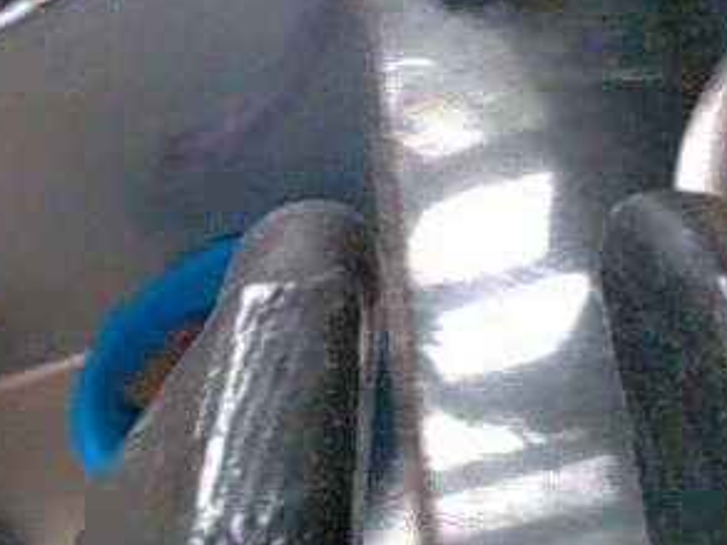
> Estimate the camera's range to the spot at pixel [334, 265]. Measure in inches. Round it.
Approx. 3in.
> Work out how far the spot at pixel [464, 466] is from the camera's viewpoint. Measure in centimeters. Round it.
Approx. 17cm.
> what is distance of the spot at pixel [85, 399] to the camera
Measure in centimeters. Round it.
Approx. 51cm.
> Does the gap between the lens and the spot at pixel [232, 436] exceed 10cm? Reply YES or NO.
NO.
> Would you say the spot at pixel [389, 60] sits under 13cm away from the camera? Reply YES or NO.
NO.
